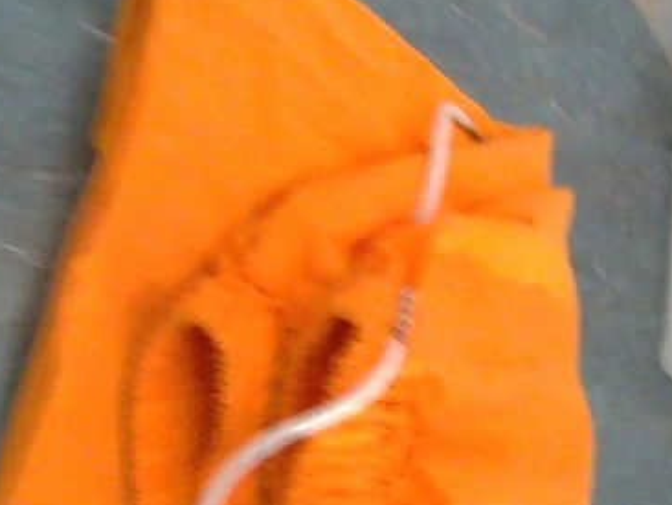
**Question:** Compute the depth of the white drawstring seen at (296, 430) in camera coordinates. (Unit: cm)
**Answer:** ~21.3 cm

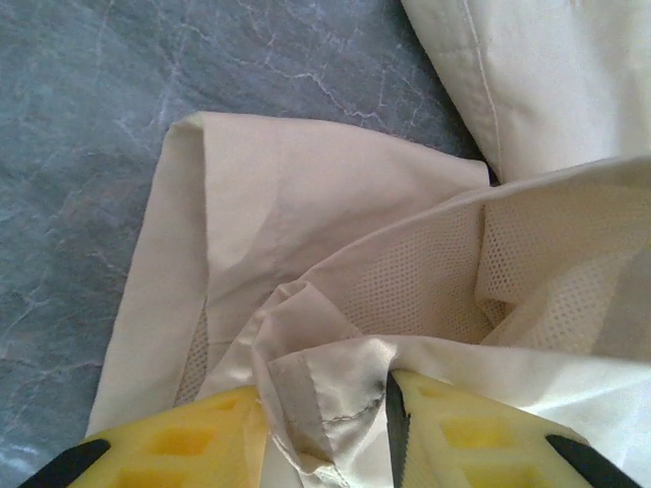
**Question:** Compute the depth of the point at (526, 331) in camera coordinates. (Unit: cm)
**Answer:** ~10.1 cm

